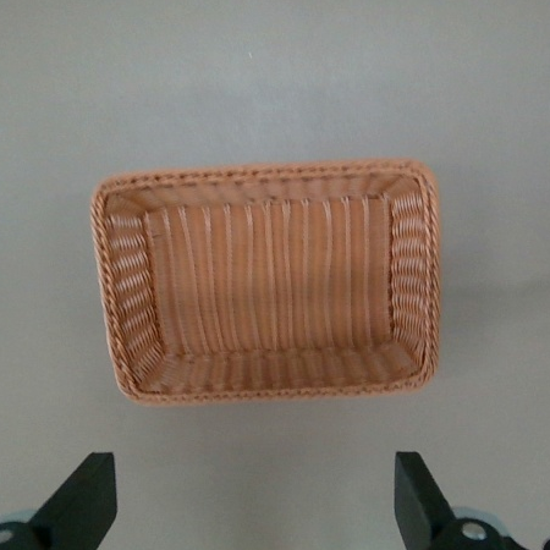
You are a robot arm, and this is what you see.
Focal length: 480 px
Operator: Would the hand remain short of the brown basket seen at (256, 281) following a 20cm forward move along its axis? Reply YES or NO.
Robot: YES
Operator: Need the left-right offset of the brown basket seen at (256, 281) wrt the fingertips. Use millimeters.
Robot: Left: 24mm
